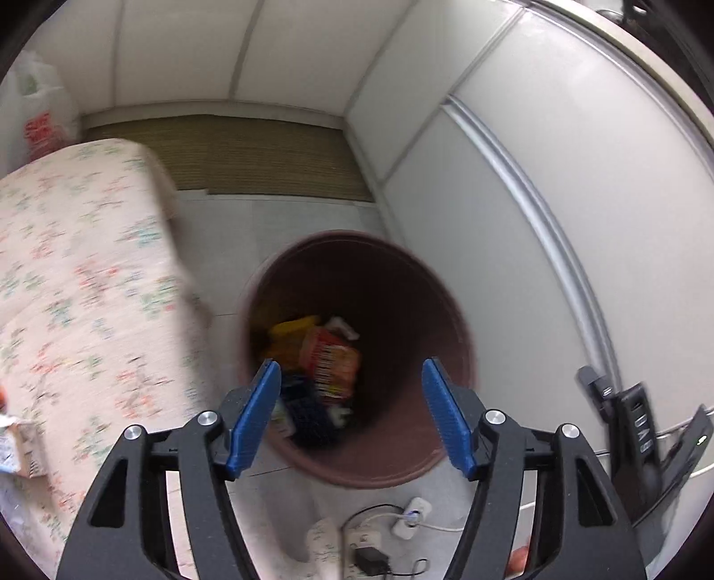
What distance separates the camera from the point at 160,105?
537 millimetres

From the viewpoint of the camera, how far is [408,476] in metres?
0.209

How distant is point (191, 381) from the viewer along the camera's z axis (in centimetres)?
19.6

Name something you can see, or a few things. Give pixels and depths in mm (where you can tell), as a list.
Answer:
- red packet (330,357): 432 mm
- floral cloth (89,268)
- yellow packet (290,333): 427 mm
- small box (18,446)
- brown trash bin (402,290): 342 mm
- charger (411,513): 416 mm

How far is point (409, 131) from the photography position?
567 millimetres

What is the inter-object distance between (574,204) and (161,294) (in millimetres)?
515

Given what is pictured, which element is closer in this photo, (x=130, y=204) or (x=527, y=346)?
(x=130, y=204)

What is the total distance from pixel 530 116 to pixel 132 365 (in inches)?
23.97

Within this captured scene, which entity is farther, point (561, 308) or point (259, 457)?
point (259, 457)

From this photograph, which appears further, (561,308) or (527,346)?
(527,346)

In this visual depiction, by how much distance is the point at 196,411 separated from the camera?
0.184m

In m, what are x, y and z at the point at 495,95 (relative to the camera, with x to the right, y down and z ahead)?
(0.263, -0.367, 0.352)

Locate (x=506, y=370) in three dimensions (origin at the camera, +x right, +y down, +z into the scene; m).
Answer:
(0.266, 0.128, 0.408)

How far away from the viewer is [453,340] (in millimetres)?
310

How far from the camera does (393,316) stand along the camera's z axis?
0.375 metres

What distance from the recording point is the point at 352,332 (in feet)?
1.462

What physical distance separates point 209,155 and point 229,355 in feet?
1.775

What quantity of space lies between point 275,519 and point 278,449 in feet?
1.057
